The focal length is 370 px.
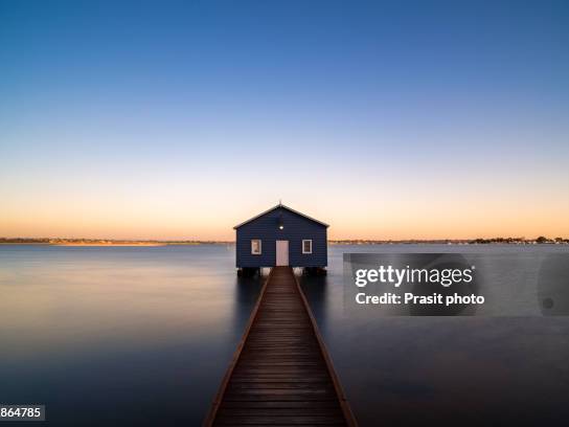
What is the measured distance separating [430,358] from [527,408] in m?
3.95

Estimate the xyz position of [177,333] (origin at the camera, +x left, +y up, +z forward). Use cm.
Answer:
(492, -551, 1682)

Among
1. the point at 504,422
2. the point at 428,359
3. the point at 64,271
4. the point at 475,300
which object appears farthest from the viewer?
the point at 64,271

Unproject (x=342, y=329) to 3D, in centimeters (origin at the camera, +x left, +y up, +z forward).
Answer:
(-277, -553, 1746)

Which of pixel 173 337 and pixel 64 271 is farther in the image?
pixel 64 271

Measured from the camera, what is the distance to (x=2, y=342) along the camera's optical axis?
15.8 meters

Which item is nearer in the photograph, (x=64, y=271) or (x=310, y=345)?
(x=310, y=345)

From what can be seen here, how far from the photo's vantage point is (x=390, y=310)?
2223 centimetres

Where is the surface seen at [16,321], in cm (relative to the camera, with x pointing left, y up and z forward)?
(1456, -589, 1991)

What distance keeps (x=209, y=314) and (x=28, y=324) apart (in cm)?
919

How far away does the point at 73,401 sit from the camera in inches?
389

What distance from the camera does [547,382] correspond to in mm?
11089

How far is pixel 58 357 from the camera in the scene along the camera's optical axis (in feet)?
44.7

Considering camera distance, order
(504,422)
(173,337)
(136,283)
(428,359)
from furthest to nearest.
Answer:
(136,283) → (173,337) → (428,359) → (504,422)

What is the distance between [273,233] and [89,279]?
25.5 m

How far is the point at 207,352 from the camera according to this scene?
14059 mm

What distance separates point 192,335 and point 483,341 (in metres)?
12.5

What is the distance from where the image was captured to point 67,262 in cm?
7970

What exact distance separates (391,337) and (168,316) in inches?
475

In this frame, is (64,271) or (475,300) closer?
(475,300)

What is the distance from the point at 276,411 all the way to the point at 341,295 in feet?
66.9

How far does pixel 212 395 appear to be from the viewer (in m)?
10.0

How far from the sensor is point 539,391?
1036 centimetres
